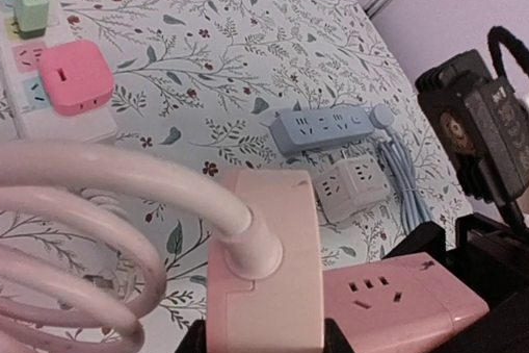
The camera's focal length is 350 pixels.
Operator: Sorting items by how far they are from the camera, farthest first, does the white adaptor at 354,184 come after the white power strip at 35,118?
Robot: no
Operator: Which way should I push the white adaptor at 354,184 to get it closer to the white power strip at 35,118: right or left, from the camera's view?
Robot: left
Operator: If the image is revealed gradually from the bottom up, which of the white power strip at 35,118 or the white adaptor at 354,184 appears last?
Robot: the white power strip
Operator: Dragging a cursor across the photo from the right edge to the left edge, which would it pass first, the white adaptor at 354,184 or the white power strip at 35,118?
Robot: the white adaptor
